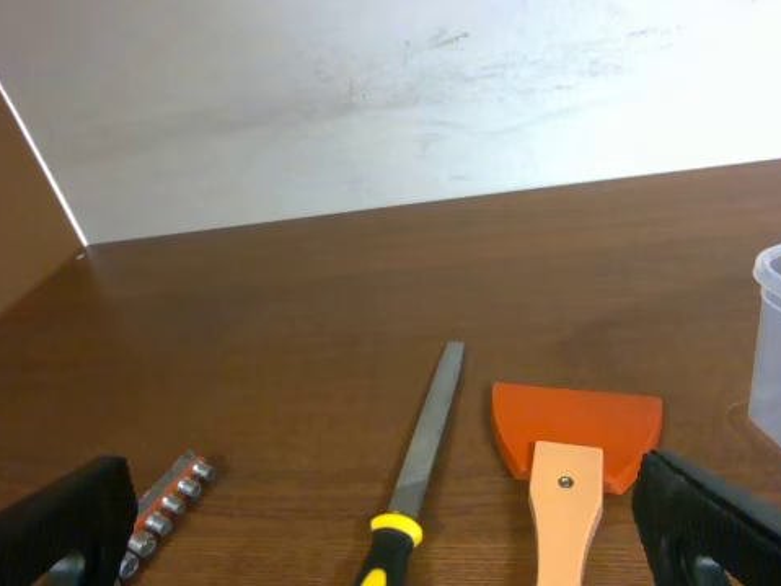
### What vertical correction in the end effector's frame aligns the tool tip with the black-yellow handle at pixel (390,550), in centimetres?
The up/down offset of the black-yellow handle at pixel (390,550) from the tool axis, in the end effector's frame, is 14.4 cm down.

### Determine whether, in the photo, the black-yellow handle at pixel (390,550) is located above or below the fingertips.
The black-yellow handle at pixel (390,550) appears below the fingertips in the photo.

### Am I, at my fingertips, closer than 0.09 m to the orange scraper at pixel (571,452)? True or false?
false

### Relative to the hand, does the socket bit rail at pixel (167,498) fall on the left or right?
Left, I think.

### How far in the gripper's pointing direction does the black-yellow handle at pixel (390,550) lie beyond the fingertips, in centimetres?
The black-yellow handle at pixel (390,550) is 9.8 cm ahead.

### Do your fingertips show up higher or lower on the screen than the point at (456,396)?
The fingertips are lower in the photo.

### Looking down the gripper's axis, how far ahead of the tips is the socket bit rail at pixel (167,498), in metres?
0.147 m from the fingertips.

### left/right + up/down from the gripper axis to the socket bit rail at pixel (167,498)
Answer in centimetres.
To line the gripper up with the socket bit rail at pixel (167,498) in its own frame, it should move 12.6 cm left and 16.5 cm down.

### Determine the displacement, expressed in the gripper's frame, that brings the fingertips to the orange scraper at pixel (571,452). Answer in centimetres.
The fingertips will meet the orange scraper at pixel (571,452) after a gripper-frame move of 9.6 cm right, 12.4 cm down and 14.0 cm forward.

